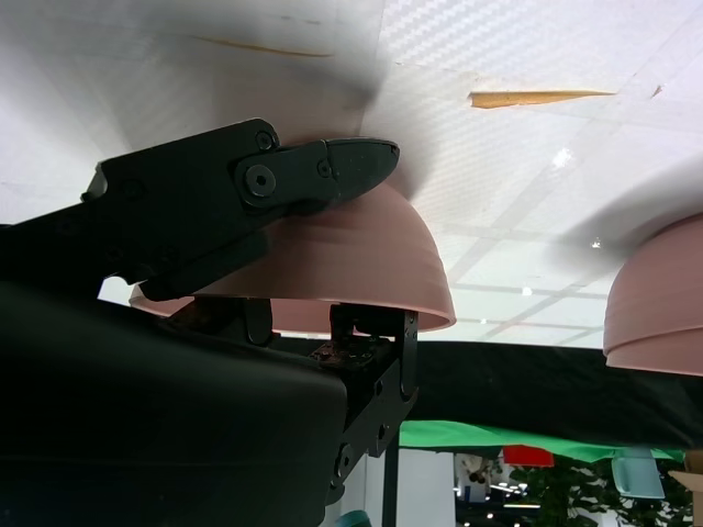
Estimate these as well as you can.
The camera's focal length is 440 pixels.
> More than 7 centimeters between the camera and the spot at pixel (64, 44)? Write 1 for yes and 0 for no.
1
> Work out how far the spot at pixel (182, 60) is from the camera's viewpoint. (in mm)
Looks like 128 millimeters.
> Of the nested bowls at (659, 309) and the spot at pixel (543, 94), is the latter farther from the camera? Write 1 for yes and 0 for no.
0
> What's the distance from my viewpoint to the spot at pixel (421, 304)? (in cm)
The depth is 12.8 centimeters.
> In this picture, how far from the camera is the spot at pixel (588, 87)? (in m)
The spot at pixel (588, 87) sits about 0.135 meters away.
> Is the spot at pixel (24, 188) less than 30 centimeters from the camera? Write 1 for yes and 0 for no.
1
